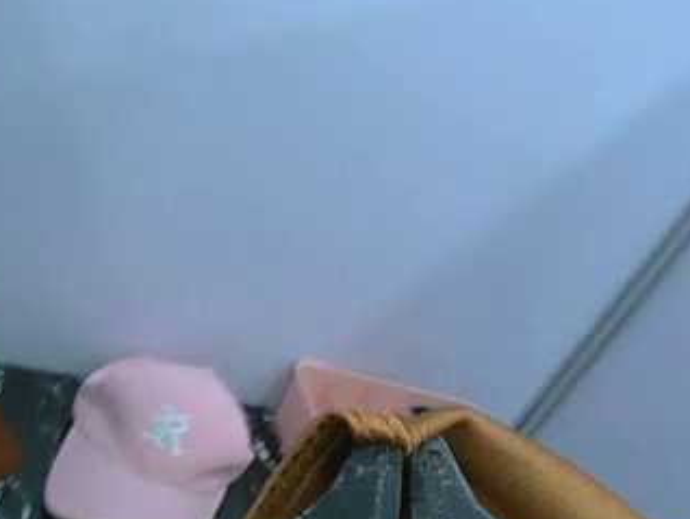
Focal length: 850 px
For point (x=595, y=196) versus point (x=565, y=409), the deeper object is point (x=565, y=409).
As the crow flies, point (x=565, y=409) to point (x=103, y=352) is 67 centimetres.
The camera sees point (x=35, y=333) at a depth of 91 centimetres.
